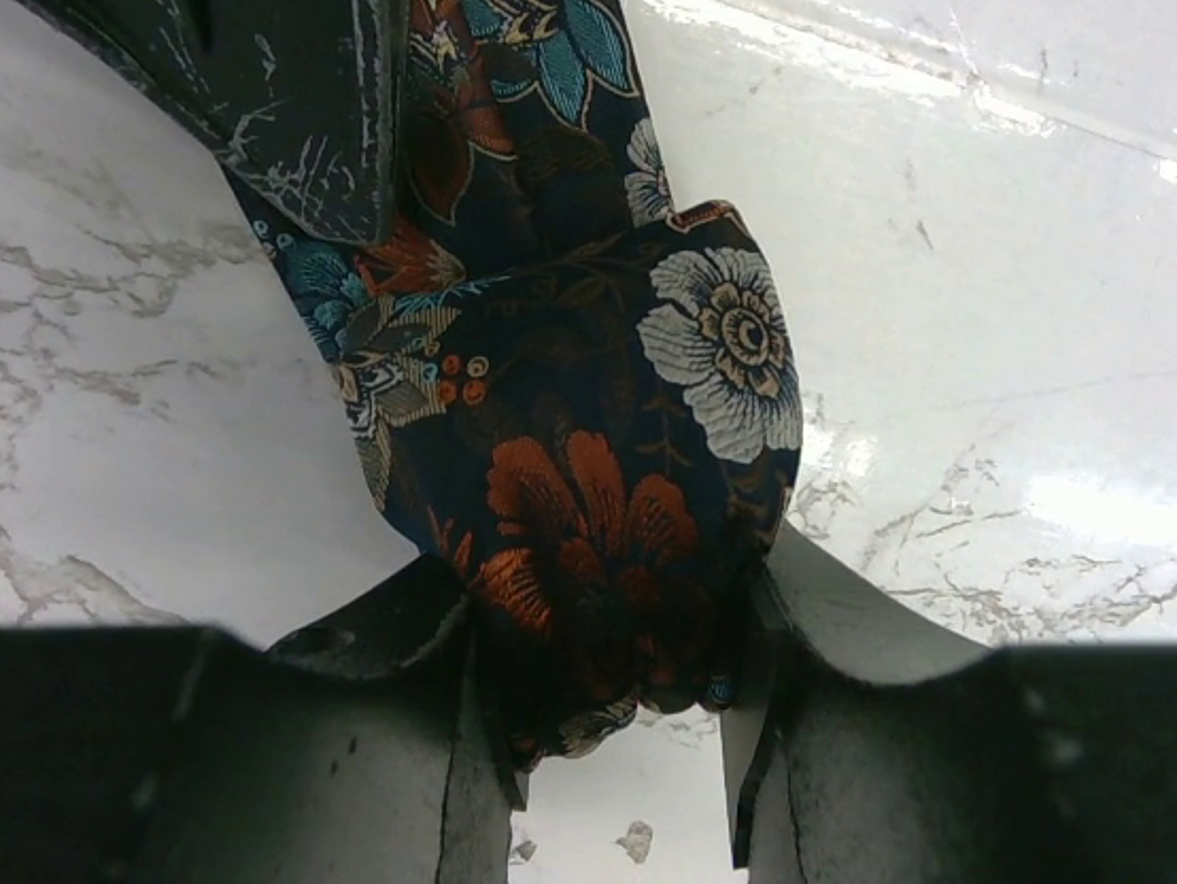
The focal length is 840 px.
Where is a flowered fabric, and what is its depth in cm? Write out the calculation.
Location: (557, 351)
Edge pixels: (341, 389), (735, 213)
Span in the image = √((735 - 341)² + (389 - 213)²) = 432 px
Real span ≈ 5.4 cm
Depth = focal length × real span / span in the image = 840 × 5.4 / 432 = 10.5 cm
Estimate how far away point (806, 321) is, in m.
0.156
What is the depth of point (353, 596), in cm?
15.8
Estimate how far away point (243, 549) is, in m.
0.153
